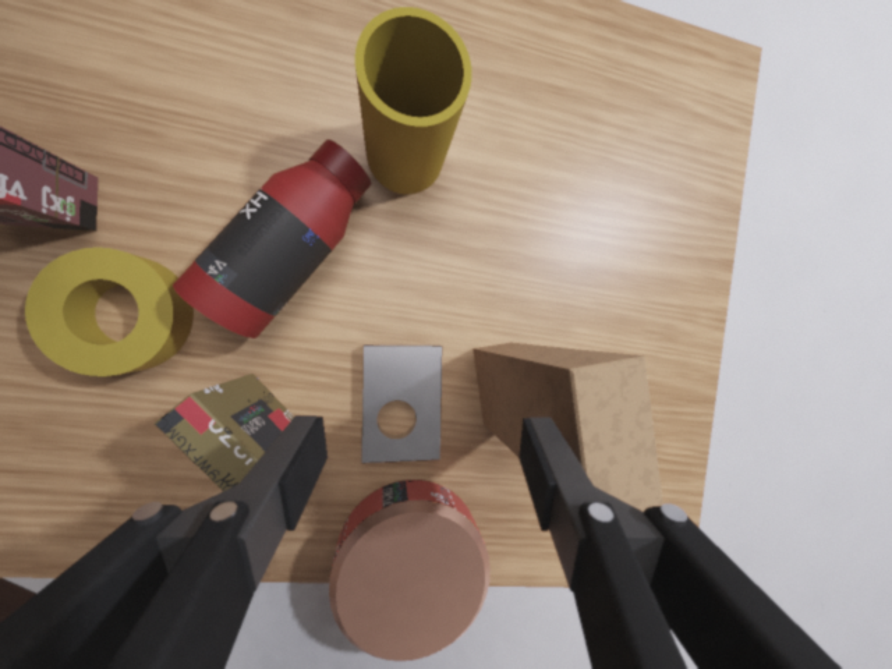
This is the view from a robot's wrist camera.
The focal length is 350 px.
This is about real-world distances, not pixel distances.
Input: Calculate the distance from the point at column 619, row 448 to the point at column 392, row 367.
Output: 129mm
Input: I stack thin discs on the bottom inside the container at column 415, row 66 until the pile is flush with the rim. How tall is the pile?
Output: 67mm
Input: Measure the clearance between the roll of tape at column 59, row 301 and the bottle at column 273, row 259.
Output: 8mm
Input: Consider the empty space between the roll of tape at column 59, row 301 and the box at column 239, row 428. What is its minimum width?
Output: 35mm
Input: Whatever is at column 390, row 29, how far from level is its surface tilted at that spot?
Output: 90°
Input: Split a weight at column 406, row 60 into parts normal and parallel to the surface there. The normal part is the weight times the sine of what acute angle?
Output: 0°
